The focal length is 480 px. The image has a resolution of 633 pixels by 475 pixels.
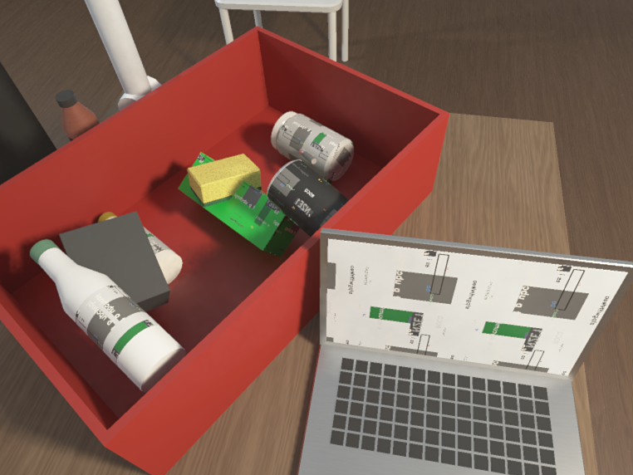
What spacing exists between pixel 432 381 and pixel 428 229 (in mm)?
260

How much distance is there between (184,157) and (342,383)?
0.51 metres

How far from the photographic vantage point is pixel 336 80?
802 millimetres

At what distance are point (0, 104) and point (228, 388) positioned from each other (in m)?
0.97

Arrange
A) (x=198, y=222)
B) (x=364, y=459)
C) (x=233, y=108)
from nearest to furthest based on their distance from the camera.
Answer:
(x=364, y=459)
(x=198, y=222)
(x=233, y=108)

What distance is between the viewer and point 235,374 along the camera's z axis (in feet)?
1.93

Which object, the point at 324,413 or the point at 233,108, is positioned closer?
the point at 324,413

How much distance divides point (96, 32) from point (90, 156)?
6.725ft

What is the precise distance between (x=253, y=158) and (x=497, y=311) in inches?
20.78

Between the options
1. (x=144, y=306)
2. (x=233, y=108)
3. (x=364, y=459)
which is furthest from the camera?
(x=233, y=108)

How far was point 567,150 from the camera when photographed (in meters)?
1.76

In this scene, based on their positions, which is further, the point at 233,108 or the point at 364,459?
the point at 233,108

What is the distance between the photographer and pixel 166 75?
2152 millimetres

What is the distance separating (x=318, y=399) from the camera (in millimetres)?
617

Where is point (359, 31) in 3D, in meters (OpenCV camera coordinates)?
(0.205, -0.989, 2.290)

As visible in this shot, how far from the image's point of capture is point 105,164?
753 mm

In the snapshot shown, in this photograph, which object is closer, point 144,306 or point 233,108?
point 144,306

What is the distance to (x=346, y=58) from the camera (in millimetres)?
2145

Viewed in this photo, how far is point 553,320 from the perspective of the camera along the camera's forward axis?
55.5 centimetres

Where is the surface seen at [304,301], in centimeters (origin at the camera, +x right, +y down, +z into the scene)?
(-1.6, 8.6, 64.0)

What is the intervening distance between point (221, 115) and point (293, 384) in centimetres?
52.1

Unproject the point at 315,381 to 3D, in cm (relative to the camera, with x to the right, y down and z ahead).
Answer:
(-0.2, 19.0, 63.1)

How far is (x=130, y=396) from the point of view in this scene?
0.64m
